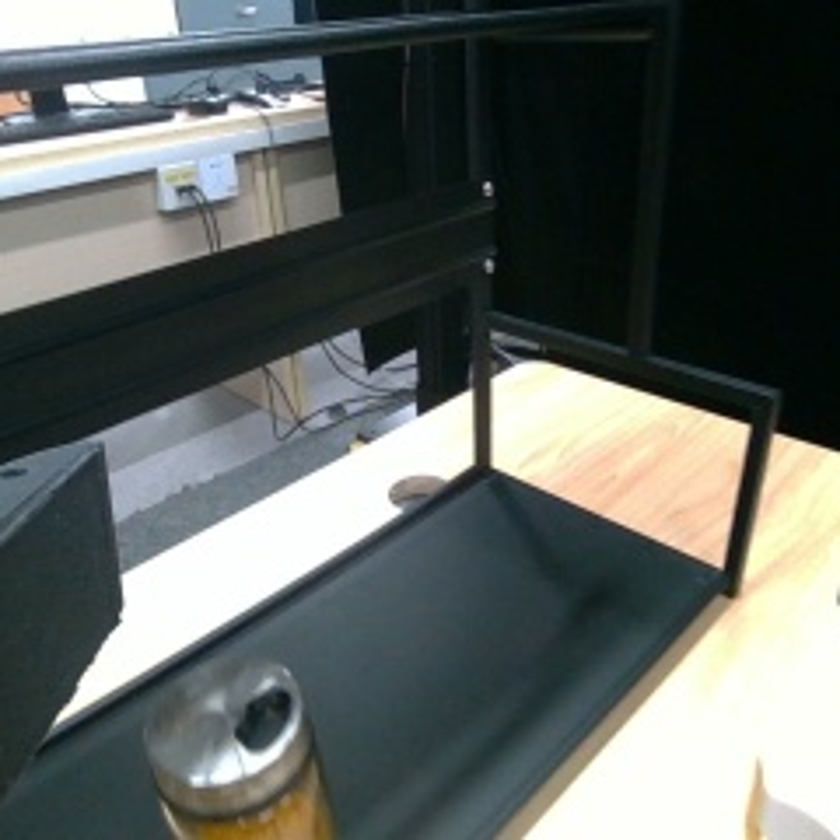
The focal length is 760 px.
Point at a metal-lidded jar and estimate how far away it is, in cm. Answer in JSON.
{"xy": [232, 754], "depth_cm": 23.9}
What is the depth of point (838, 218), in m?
0.88
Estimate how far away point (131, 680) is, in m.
0.42
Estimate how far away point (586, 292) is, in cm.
127.2
